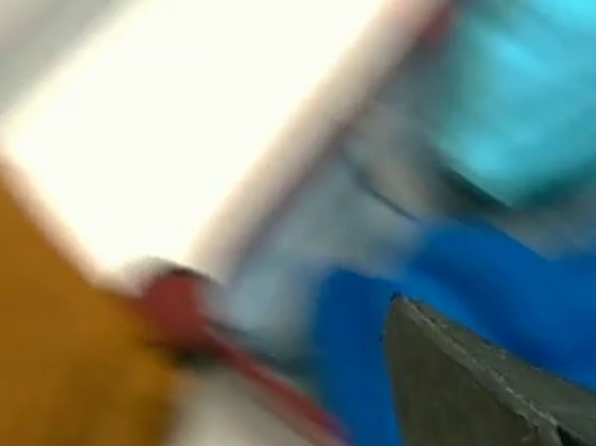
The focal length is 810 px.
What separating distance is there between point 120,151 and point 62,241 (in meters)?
0.116

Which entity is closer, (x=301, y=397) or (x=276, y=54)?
(x=301, y=397)

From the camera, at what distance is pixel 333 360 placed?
14.23 inches

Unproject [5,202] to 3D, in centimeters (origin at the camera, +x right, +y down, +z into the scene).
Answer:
(-17.5, -1.2, 46.4)

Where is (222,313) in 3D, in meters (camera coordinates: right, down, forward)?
(-0.037, 0.043, 0.388)

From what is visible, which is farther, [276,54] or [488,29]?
[276,54]

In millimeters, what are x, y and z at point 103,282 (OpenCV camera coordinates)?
(-104, 32, 423)

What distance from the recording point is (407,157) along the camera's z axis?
45.7cm

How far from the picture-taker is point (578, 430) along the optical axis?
88 millimetres

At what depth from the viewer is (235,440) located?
0.446 meters

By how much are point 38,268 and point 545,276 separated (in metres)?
0.263

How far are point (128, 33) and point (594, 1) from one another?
1.096 feet

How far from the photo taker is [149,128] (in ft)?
1.798

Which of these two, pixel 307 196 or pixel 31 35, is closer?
pixel 307 196

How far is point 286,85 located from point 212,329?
0.705 ft

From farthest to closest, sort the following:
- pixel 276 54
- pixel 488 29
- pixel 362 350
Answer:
pixel 276 54 → pixel 488 29 → pixel 362 350

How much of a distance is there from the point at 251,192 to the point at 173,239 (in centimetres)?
5.9

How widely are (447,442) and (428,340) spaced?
16mm

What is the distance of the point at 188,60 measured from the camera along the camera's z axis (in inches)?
22.65

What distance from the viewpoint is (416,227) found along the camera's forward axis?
47.6 centimetres

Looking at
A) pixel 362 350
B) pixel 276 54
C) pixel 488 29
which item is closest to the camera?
pixel 362 350

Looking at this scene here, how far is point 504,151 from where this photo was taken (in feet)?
1.332

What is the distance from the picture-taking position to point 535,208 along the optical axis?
1.340ft
